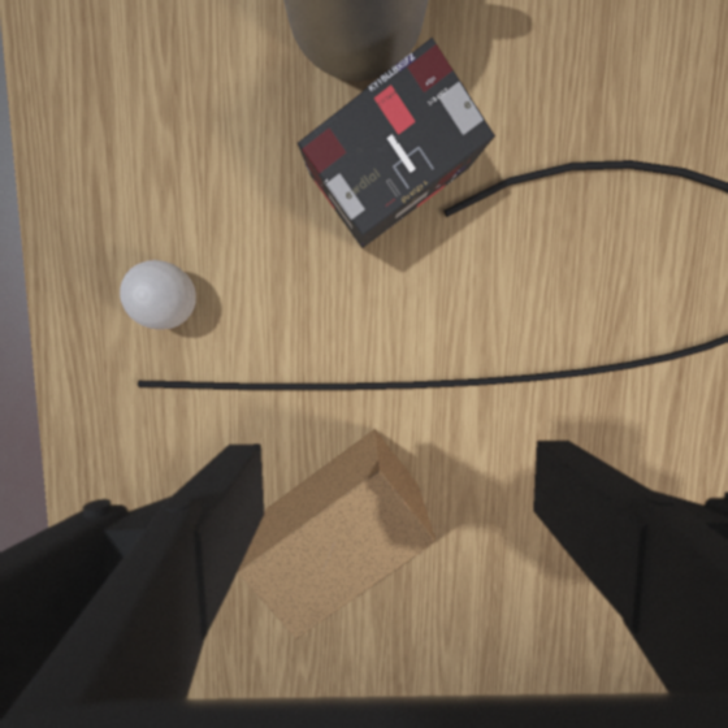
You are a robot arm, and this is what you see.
Q: Of pixel (142, 475) and the box near (395, 143), which lies nearer to the camera? Tell me briefly.
A: The box near (395, 143) is the nearer one.
Q: Between the box near (395, 143) and the ball near (157, 294), what's the distance? Tell me briefly.
A: It comes to 14.6 cm.
Q: Check if pixel (46, 484) is closer to camera than the ball near (157, 294). Reply YES or NO.
A: NO
Q: Looking at this photo, what's the depth of pixel (63, 529)? Tell me briefly.
A: The depth is 7.4 cm.
Q: Any idea how far pixel (46, 484) is from pixel (299, 640)? Tell me briefly.
A: Somewhere around 20.4 cm.
